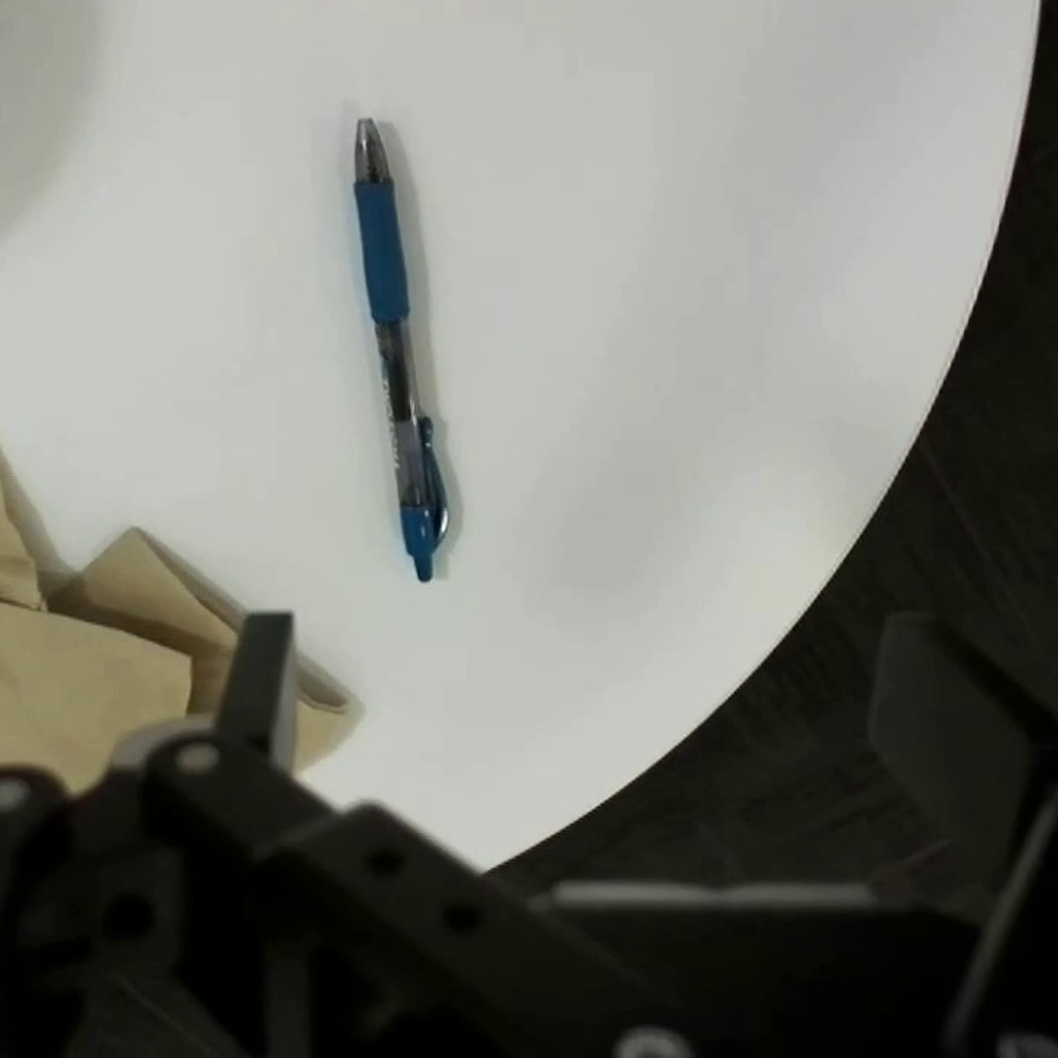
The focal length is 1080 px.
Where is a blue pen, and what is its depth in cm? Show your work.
Pixel: (394, 350)
Opposite edges: (364, 120), (433, 575)
Size in pixels = √((433 − 364)² + (575 − 120)²) = 460 px
Actual size ≈ 14.4 cm
Distance = focal length × actual size / size in pixels = 1080 × 14.4 / 460 = 33.8 cm
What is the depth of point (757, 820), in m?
1.339
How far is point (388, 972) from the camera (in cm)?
8.2
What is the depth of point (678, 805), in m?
1.323
